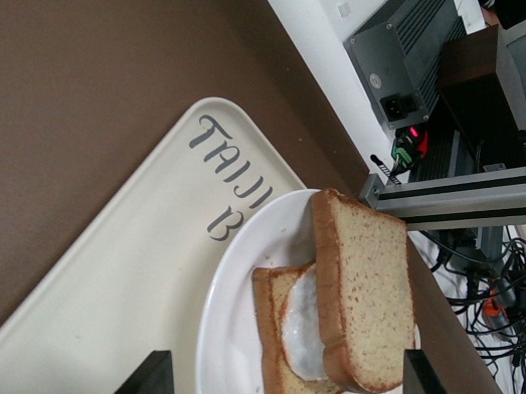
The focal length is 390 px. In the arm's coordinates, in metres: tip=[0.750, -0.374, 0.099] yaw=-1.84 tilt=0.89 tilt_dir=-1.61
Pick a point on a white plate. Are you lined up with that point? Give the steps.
White plate: pixel (276, 238)
Spot straight below the gripper: (162, 327)
Offset right in the picture: about 0.081 m
Offset up in the picture: about 0.052 m
Picture right, in the arm's axes = (cos(yaw), sin(yaw)) = (cos(-1.84), sin(-1.84)) = (-0.266, -0.964)
Picture up, in the arm's axes = (-sin(yaw), cos(yaw)) = (0.964, -0.266)
Move = offset right * picture right + offset up * picture up = 0.081 * (-0.266, -0.964) + 0.052 * (0.964, -0.266) = (0.029, -0.092) m
Goal = tip + move = (0.750, -0.374) + (0.029, -0.092) = (0.779, -0.466) m
Distance to move = sqrt(0.029^2 + (-0.092)^2) = 0.096 m
Lined up (within 0.02 m)? 0.096 >= 0.02, so no
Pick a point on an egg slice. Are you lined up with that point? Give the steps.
Egg slice: pixel (303, 344)
Spot straight below the gripper: (162, 327)
Offset right in the picture: about 0.092 m
Offset up in the picture: about -0.023 m
Picture right, in the arm's axes = (cos(yaw), sin(yaw)) = (cos(-1.84), sin(-1.84)) = (-0.266, -0.964)
Picture up, in the arm's axes = (-sin(yaw), cos(yaw)) = (0.964, -0.266)
Move = offset right * picture right + offset up * picture up = 0.092 * (-0.266, -0.964) + (-0.023) * (0.964, -0.266) = (-0.047, -0.083) m
Goal = tip + move = (0.750, -0.374) + (-0.047, -0.083) = (0.703, -0.457) m
Distance to move = sqrt((-0.047)^2 + (-0.083)^2) = 0.095 m
Lined up (within 0.02 m)? 0.095 >= 0.02, so no
